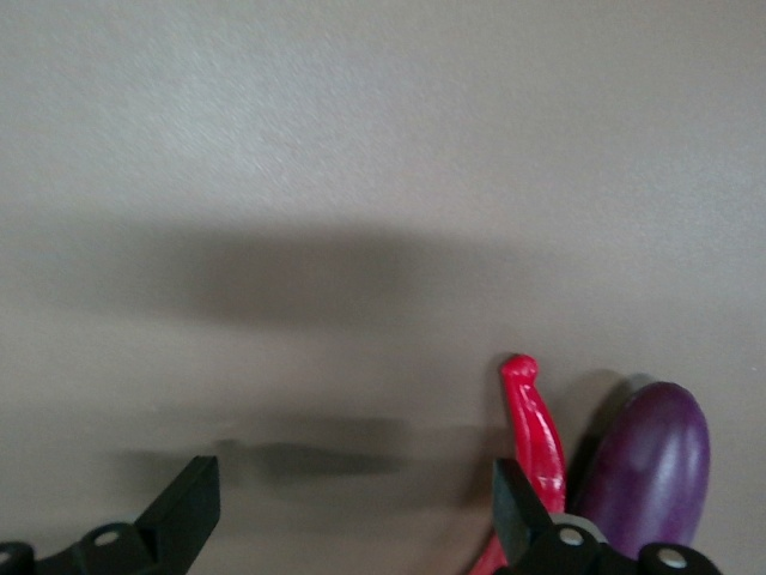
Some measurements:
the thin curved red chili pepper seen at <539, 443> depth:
17.0 centimeters
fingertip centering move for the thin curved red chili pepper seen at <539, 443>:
Right: 6.6 centimeters; up: 0.6 centimeters
